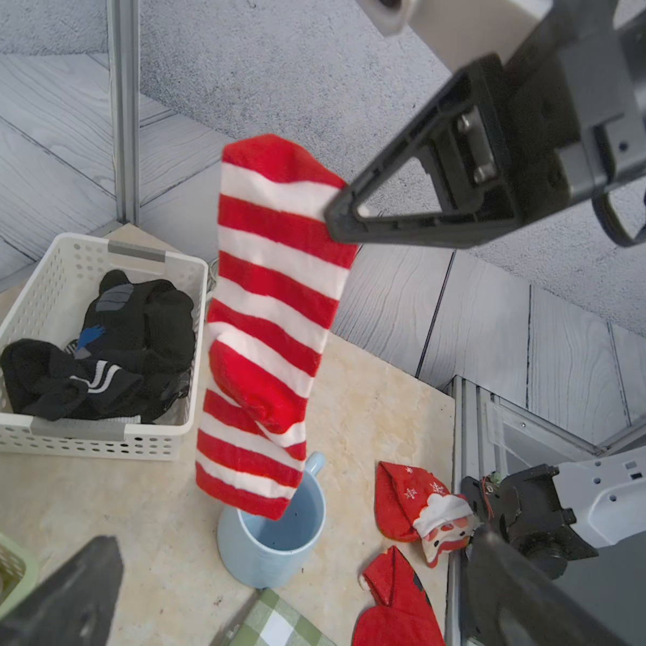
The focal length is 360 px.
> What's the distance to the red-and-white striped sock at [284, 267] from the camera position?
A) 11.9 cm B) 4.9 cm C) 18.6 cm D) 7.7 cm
C)
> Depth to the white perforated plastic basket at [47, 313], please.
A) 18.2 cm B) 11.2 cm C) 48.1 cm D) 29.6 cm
C)
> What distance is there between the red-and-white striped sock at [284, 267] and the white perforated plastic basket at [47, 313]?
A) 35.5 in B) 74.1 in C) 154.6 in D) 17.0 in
D)
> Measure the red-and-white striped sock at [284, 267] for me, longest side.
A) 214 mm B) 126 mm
A)
